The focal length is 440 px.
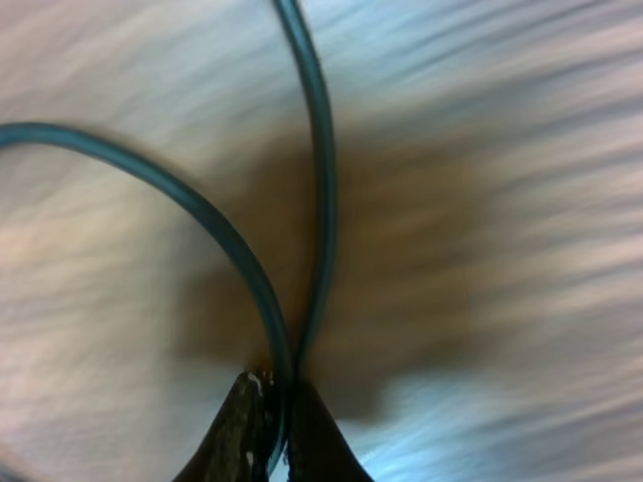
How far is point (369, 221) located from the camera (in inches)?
3.51

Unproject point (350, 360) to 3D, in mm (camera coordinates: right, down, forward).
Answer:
(6, 26, 96)

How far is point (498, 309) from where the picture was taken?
0.092 m

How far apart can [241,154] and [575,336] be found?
0.078 metres

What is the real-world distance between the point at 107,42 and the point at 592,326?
0.373 feet

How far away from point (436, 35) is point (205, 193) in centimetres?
5.4

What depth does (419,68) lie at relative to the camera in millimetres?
83

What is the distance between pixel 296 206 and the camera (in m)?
0.089

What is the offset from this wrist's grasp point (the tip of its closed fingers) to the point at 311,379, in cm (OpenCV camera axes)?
(0.6, -0.4, 0.1)

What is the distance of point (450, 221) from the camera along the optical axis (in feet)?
0.291

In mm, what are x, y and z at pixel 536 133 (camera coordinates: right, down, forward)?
(40, -20, 85)

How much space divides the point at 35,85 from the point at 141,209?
3.4 centimetres

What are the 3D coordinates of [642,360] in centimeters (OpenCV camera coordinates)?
(6.5, 2.4, 9.3)

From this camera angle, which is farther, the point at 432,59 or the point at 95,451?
the point at 95,451

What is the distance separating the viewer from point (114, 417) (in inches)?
4.00

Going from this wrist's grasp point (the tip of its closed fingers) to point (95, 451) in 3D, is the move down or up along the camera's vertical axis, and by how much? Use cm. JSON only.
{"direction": "down", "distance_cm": 1.8}

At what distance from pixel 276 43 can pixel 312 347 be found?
63 mm

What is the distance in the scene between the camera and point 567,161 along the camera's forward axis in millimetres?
85

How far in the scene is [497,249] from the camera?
0.089 meters

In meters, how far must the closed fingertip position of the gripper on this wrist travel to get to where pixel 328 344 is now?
0.015

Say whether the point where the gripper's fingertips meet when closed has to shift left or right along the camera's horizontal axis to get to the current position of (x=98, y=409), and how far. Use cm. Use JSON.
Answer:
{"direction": "left", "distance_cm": 4.6}

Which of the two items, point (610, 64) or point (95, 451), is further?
point (95, 451)

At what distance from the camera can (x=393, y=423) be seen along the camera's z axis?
99 millimetres
